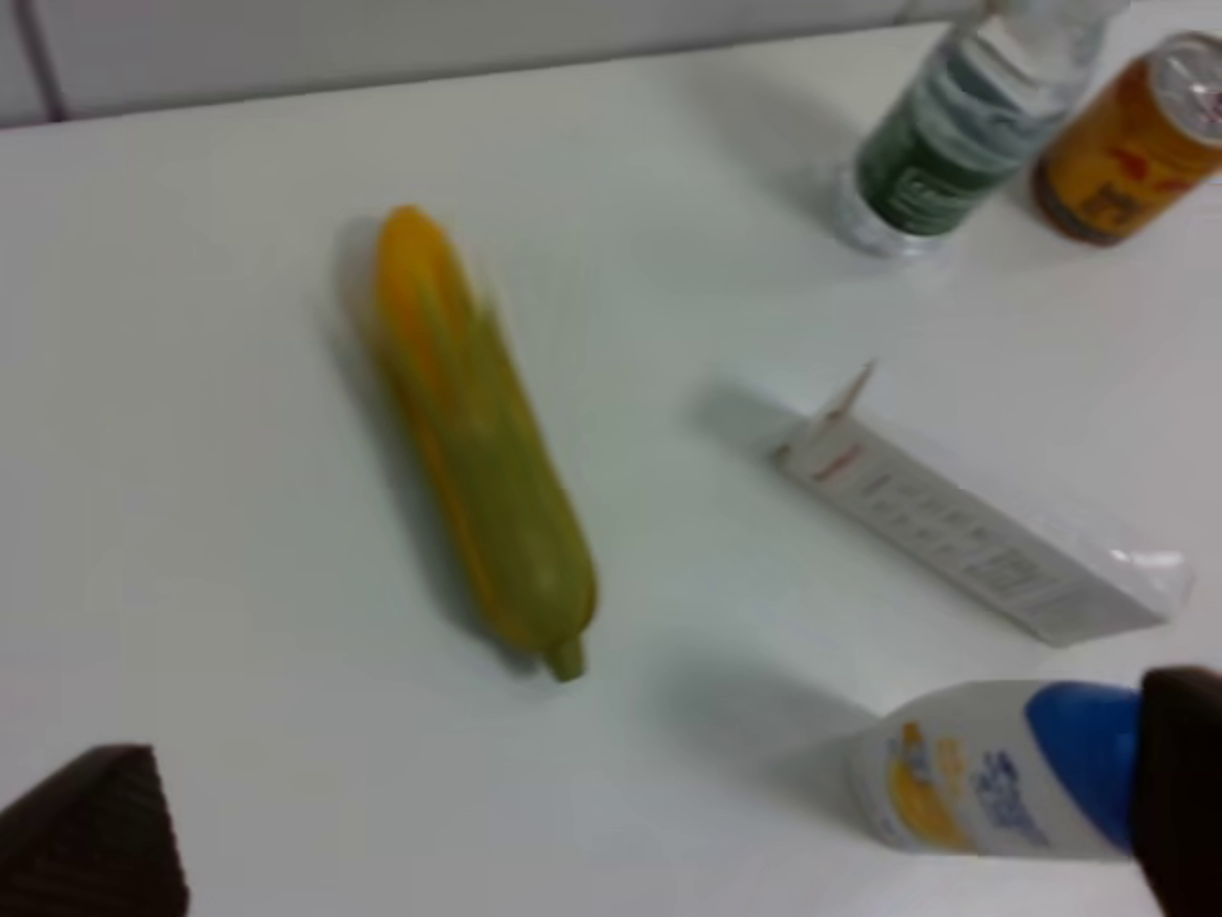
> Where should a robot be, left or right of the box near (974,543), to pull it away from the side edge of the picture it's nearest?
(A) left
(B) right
A
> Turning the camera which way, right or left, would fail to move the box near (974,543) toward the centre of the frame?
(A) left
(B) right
A
